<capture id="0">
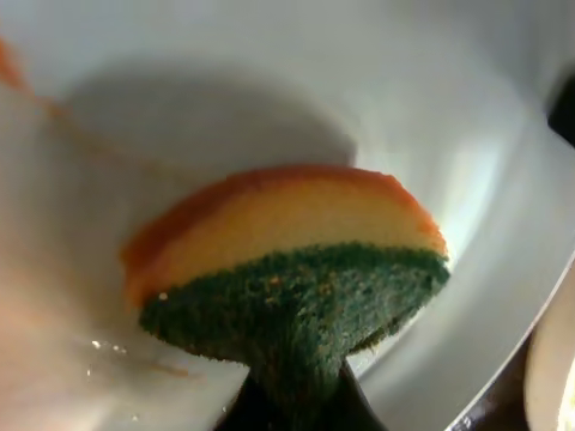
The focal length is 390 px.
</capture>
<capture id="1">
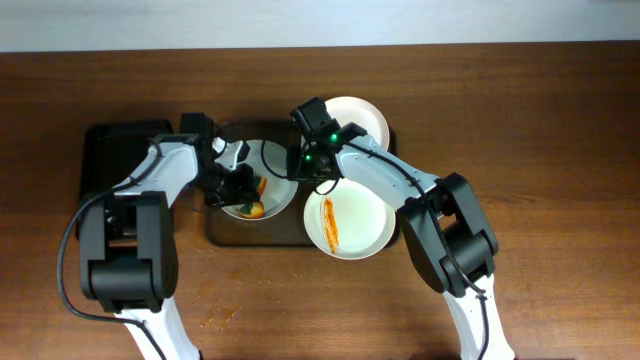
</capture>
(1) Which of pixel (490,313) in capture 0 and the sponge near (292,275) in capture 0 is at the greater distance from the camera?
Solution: Pixel (490,313) in capture 0.
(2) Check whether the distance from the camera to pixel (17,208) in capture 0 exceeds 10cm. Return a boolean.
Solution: False
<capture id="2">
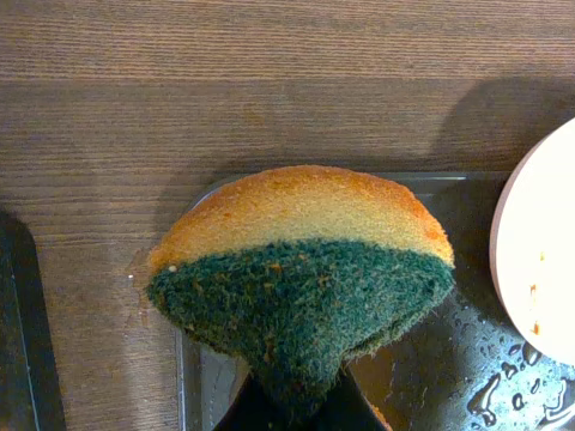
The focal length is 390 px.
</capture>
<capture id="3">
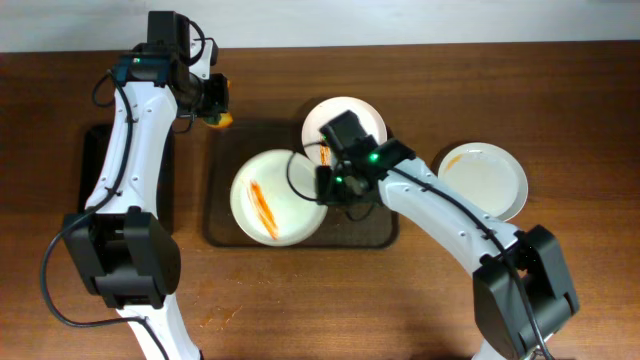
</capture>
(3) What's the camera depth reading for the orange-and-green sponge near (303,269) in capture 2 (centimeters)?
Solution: 7cm.
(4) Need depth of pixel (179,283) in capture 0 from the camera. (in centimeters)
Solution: 7cm.
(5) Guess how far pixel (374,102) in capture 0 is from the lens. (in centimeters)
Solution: 9cm.
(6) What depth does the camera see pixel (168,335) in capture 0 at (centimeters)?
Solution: 7cm.
